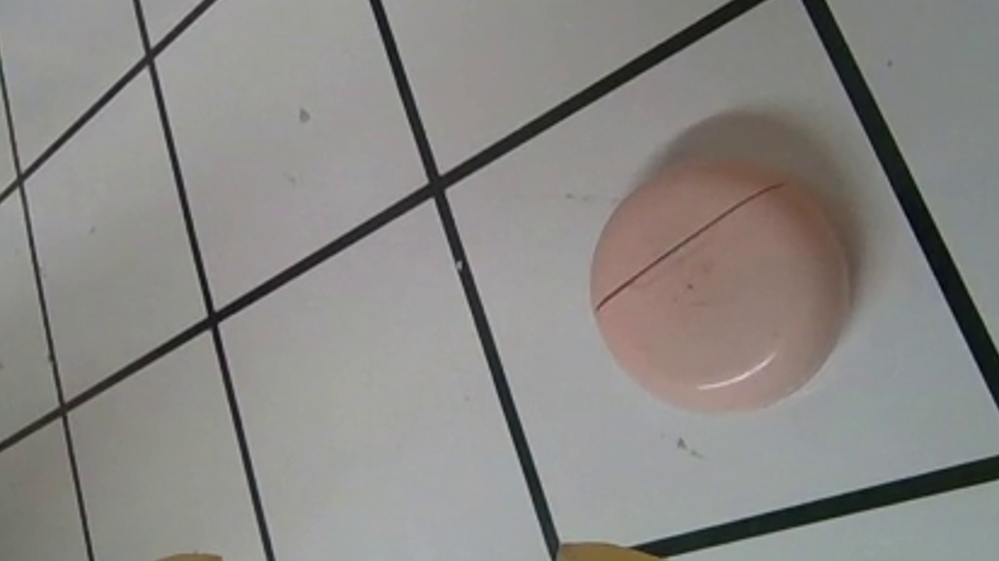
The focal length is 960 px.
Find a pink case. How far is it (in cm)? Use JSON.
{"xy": [724, 291], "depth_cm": 17.7}
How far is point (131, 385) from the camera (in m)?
0.34
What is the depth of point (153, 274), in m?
0.34
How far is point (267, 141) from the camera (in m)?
0.30
